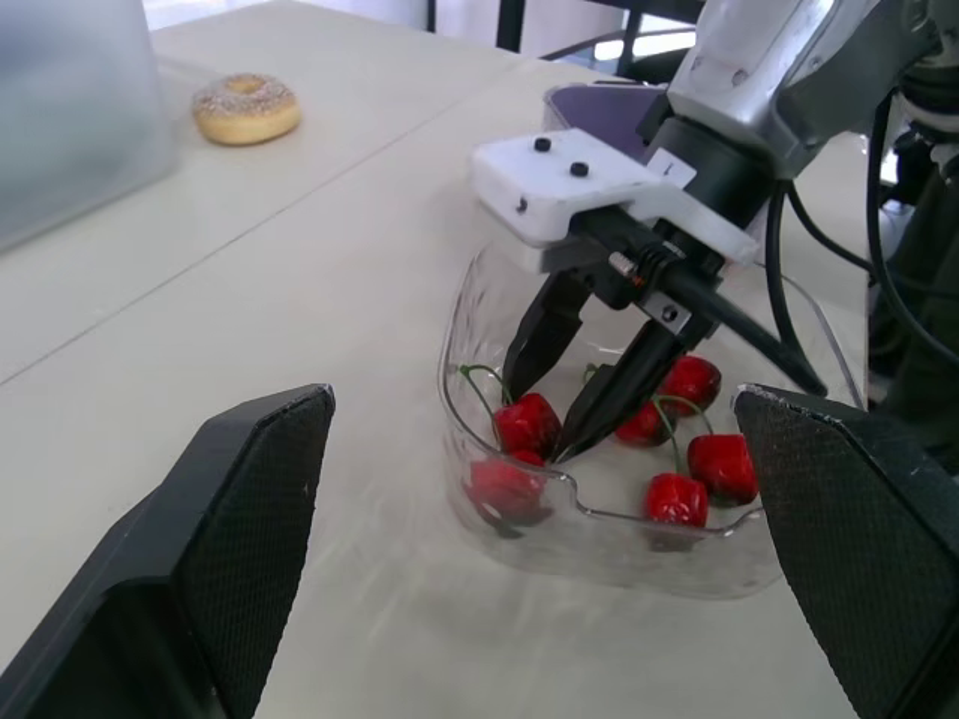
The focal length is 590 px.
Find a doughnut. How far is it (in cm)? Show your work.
Position in the image: (247, 108)
Edge pixels: (196, 121), (293, 96)
Size in the image = √((293 - 196)² + (121 - 96)²) = 100 px
Actual size ≈ 8.2 cm
Depth = focal length × actual size / size in the image = 590 × 8.2 / 100 = 48.4 cm
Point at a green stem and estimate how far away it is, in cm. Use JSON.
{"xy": [670, 397], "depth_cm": 28.3}
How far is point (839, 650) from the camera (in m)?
0.072
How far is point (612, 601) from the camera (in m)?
0.223
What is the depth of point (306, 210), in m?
0.417
